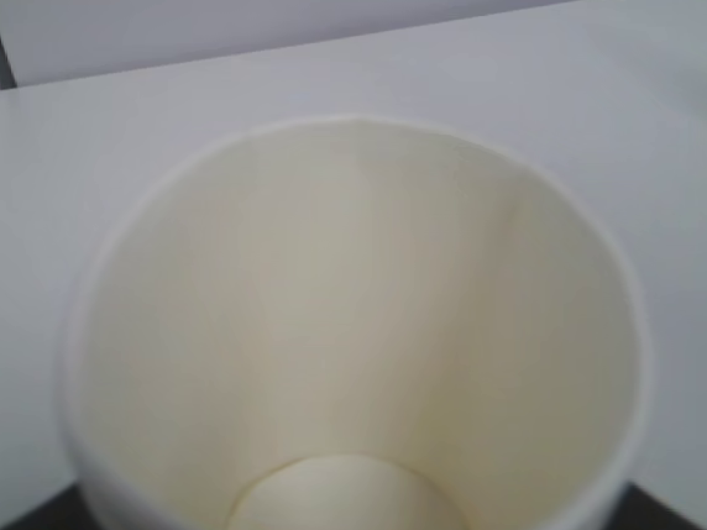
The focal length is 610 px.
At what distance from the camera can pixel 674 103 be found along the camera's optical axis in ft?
0.949

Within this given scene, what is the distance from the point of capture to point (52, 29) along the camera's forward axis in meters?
0.303

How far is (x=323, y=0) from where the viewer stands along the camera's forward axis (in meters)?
0.353

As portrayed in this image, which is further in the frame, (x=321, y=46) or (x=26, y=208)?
(x=321, y=46)

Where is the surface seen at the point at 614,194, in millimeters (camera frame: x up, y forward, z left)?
(27, 229, -98)

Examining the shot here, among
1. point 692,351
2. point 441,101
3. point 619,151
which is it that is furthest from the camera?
point 441,101

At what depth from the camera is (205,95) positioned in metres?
0.296

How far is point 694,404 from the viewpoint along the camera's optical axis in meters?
0.156

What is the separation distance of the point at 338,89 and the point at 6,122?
0.153 metres

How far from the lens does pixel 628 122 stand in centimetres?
27.4

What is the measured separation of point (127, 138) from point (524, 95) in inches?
7.36

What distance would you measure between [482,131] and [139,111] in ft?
0.520

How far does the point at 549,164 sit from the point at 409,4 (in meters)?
0.186

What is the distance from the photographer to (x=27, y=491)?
0.138m

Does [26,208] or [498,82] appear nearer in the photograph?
[26,208]

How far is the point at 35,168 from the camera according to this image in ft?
0.800

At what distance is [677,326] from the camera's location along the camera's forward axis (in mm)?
177

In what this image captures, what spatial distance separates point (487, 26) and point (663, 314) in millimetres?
250

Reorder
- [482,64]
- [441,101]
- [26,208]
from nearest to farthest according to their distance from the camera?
1. [26,208]
2. [441,101]
3. [482,64]

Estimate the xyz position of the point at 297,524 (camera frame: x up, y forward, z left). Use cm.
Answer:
(-5.8, 13.9, 1.3)

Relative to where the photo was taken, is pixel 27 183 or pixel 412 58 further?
pixel 412 58

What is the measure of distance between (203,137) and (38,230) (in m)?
0.080

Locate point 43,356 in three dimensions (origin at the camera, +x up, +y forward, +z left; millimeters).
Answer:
(-25, 168, 85)
